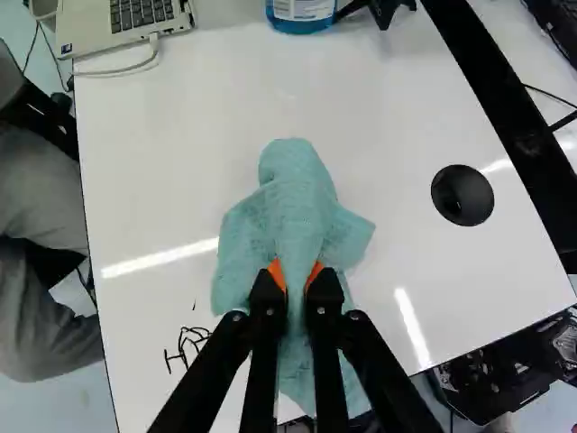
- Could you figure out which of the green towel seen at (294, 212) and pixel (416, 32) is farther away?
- Pixel (416, 32).
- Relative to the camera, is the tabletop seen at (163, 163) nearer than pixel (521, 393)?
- Yes.
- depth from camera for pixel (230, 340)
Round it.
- 11 cm.
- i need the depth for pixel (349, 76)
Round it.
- 33 cm.
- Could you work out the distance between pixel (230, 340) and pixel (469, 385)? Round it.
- 110 cm.
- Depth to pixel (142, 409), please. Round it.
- 23 cm.
